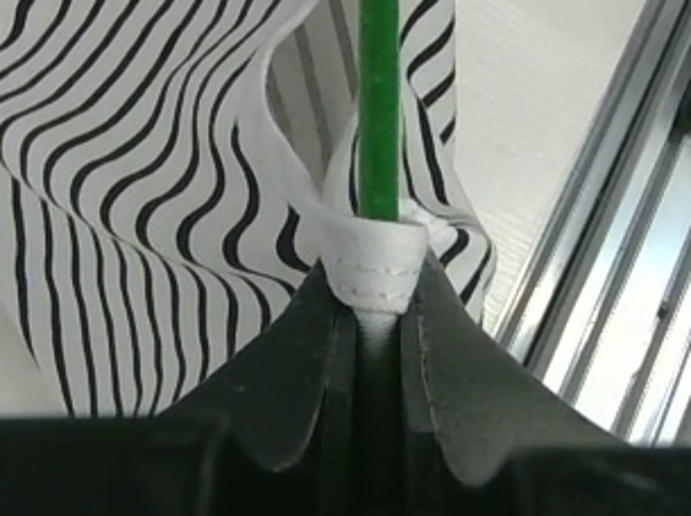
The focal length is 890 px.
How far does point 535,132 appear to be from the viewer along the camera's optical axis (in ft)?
1.398

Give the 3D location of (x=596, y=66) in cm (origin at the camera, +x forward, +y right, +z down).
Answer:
(44.0, 12.9, -9.8)

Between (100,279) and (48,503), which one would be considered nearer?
(48,503)

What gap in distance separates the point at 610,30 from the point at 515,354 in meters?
0.176

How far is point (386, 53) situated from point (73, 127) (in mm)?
275

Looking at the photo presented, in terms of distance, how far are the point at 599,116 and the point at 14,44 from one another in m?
0.276

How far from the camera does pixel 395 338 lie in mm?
108

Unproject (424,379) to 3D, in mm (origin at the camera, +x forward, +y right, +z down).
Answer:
(91, 8, 12)

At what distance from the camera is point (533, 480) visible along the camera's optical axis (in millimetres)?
34

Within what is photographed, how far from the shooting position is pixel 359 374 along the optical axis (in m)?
0.099

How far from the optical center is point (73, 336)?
13.94 inches

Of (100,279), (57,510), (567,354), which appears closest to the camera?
(57,510)

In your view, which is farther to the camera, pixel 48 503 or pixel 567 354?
pixel 567 354

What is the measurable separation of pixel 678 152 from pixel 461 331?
0.379 m

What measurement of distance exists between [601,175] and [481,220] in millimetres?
70

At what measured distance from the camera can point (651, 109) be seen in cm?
44.5

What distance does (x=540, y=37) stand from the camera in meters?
0.435

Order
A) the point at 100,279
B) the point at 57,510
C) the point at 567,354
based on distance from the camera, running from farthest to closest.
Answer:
1. the point at 567,354
2. the point at 100,279
3. the point at 57,510

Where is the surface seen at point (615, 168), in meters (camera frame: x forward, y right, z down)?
(0.435, 0.135, -0.045)

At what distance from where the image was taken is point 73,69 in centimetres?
36.6

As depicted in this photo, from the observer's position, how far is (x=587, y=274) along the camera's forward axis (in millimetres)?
422

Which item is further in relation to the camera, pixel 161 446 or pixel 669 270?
pixel 669 270

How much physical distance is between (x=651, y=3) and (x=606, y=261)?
5.72 inches
